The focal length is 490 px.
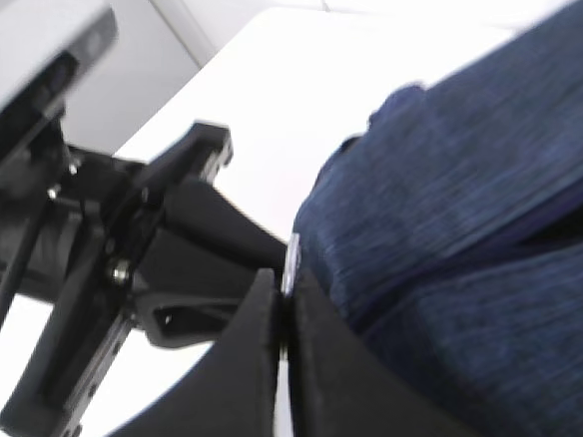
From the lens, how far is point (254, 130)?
0.563 m

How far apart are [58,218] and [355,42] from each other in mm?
470

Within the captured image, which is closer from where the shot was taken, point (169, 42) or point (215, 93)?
point (215, 93)

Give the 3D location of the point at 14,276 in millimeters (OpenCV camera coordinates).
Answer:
(-96, 20, 172)

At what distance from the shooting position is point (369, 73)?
52.2 centimetres

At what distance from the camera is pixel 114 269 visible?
179 millimetres

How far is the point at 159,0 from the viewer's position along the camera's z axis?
92.4 cm

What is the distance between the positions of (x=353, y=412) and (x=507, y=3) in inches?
17.91

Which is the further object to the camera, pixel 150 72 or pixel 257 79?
pixel 150 72

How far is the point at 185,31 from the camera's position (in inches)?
37.74

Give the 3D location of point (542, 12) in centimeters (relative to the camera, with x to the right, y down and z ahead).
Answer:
(20.9, -17.2, 40.7)

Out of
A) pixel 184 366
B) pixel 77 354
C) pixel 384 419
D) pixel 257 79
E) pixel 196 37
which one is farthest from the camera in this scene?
pixel 196 37

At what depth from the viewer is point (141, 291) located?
0.173 metres

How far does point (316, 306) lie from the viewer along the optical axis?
3.83 inches

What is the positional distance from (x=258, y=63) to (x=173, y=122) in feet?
0.462

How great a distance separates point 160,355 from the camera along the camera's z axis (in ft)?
1.385

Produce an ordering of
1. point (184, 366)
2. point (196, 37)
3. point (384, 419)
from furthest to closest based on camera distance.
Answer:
point (196, 37) > point (184, 366) > point (384, 419)

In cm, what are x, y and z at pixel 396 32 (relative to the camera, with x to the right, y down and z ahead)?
(11.7, -20.8, 54.3)

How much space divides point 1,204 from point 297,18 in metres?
0.578

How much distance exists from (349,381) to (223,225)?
0.114 meters

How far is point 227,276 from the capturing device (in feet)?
0.560

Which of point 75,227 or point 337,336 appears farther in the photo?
point 75,227

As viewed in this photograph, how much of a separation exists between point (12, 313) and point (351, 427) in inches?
22.97
